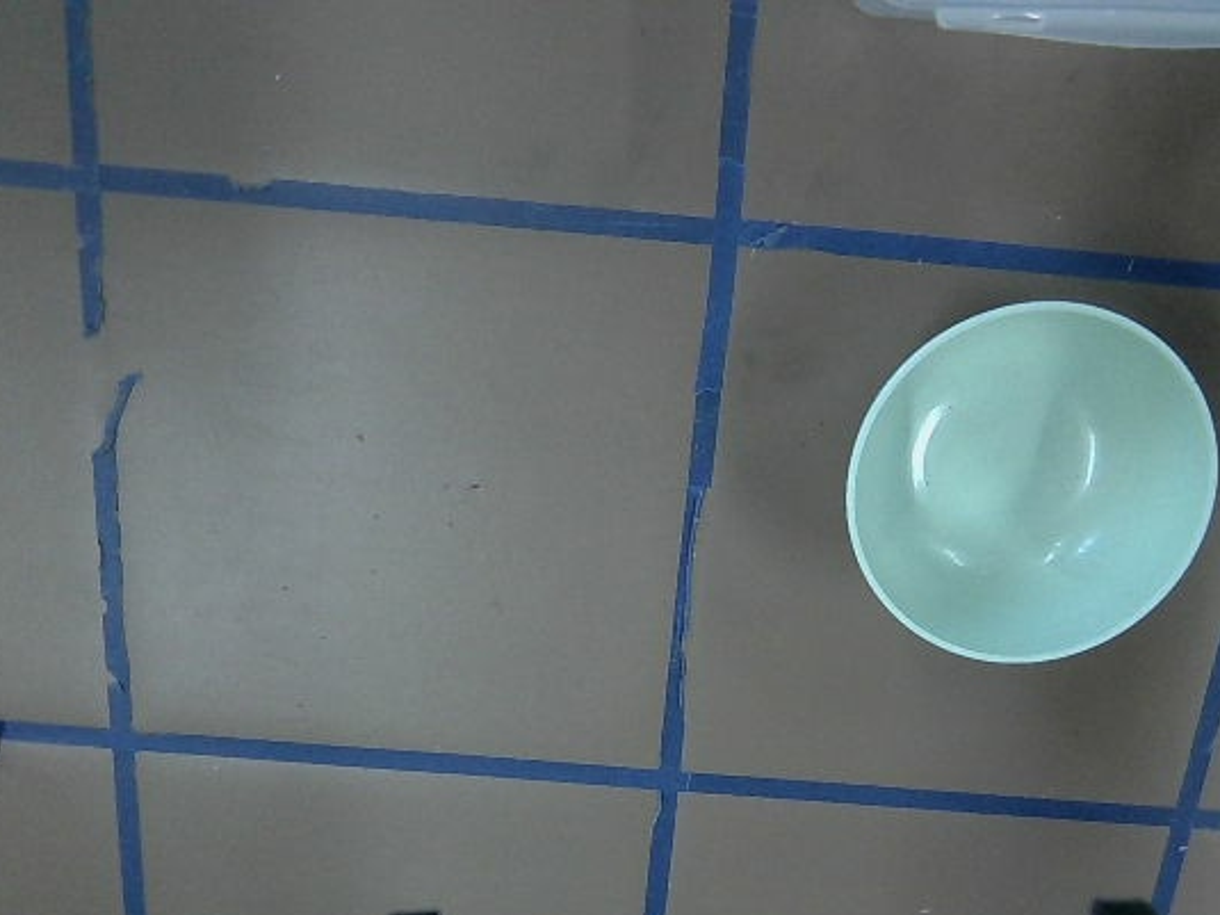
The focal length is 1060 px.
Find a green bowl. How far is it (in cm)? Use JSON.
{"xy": [1029, 491], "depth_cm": 44.0}
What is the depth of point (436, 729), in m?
0.476
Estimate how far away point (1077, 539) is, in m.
0.435
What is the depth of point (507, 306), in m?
0.421
